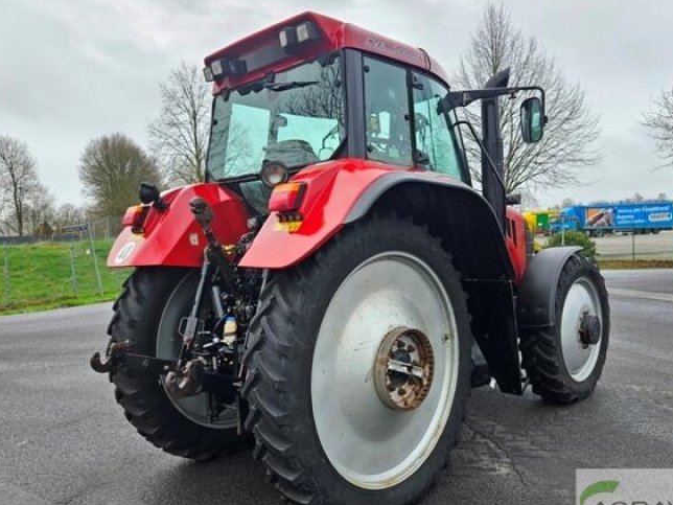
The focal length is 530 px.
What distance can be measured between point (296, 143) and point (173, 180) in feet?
90.4

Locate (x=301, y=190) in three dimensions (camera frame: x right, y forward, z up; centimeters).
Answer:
(-16, 237, 27)

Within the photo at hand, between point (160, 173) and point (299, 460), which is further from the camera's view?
point (160, 173)

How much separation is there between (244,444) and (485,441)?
5.34 feet

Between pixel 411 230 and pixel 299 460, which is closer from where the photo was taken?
pixel 299 460

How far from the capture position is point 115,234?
30.9 m

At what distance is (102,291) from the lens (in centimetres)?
1939

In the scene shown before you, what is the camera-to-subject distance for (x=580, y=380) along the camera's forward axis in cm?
432

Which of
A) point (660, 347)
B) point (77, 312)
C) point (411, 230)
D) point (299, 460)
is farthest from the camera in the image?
point (77, 312)

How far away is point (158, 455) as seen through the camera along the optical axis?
352 centimetres

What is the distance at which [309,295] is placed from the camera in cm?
225

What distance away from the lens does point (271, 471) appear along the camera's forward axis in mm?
2191

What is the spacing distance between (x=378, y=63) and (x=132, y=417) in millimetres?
2495

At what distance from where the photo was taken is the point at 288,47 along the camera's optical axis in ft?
9.64

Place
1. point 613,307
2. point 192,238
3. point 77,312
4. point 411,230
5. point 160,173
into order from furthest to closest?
point 160,173 > point 77,312 > point 613,307 > point 192,238 > point 411,230

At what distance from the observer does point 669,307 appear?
9.57 meters

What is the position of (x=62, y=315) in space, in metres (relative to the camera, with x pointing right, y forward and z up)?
(-6.67, 12.83, -1.52)

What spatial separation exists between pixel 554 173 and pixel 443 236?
1883 centimetres

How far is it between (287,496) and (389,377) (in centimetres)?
73

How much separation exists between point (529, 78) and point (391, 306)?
1921cm

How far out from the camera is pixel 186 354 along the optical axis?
106 inches

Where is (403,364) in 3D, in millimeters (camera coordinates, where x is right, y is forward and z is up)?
(335, 2641, -556)

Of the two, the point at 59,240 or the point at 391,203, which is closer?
the point at 391,203
